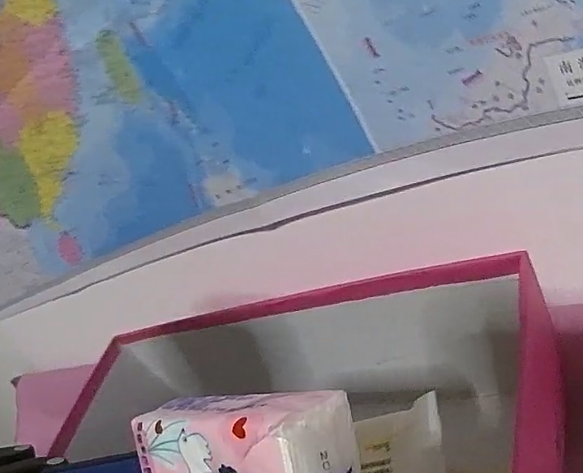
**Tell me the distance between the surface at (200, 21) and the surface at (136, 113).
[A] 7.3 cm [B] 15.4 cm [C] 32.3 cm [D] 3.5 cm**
[A] 7.3 cm

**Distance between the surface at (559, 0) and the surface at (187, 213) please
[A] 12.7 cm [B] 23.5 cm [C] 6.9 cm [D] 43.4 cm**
[B] 23.5 cm

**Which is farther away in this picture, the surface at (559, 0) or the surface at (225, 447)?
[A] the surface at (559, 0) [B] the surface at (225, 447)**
[A] the surface at (559, 0)

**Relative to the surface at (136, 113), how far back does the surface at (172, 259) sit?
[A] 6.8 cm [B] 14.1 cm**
[A] 6.8 cm

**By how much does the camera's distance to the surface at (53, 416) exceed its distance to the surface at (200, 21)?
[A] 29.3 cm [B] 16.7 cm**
[A] 29.3 cm

